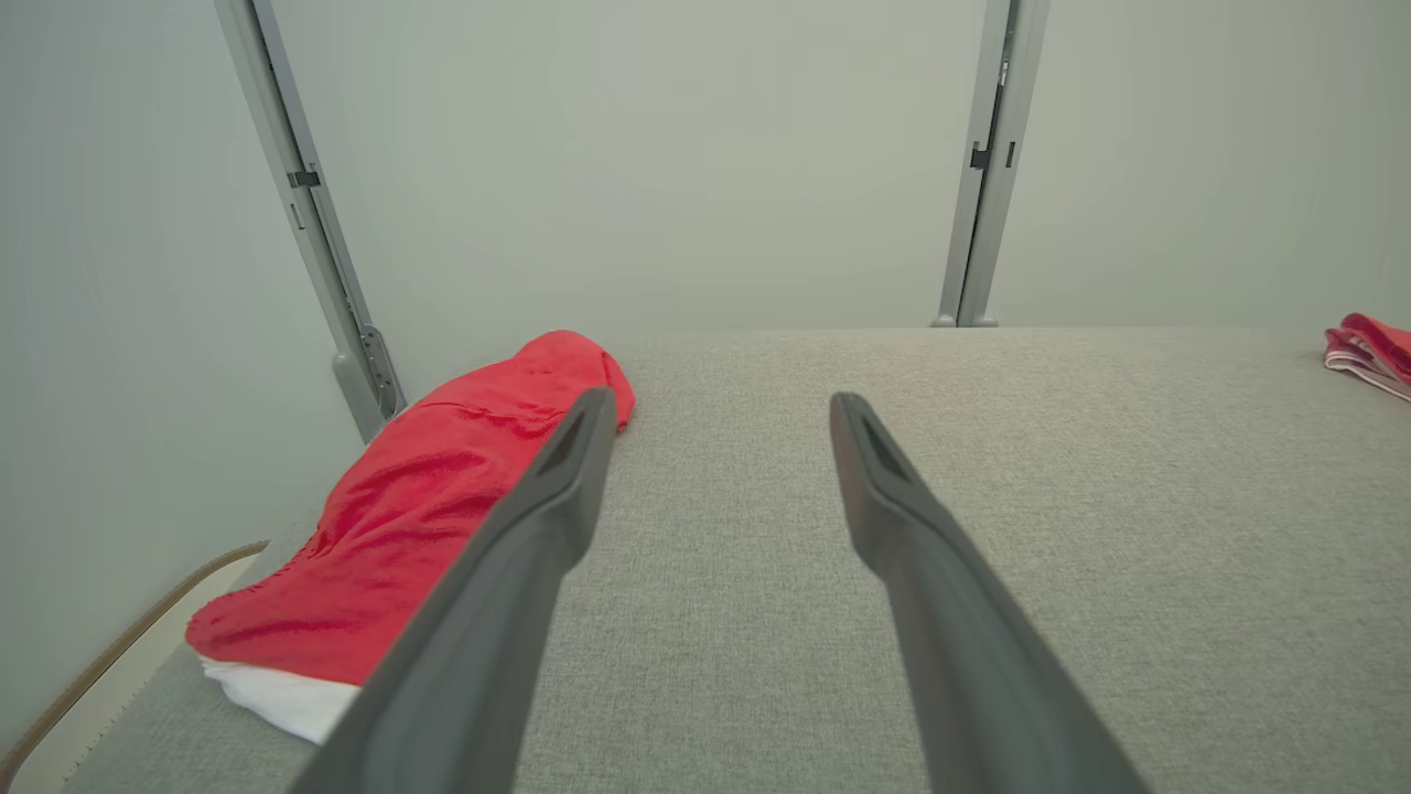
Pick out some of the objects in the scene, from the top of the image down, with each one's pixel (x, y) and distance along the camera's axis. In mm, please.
red cloth: [404, 512]; 258 mm
white cloth: [304, 707]; 208 mm

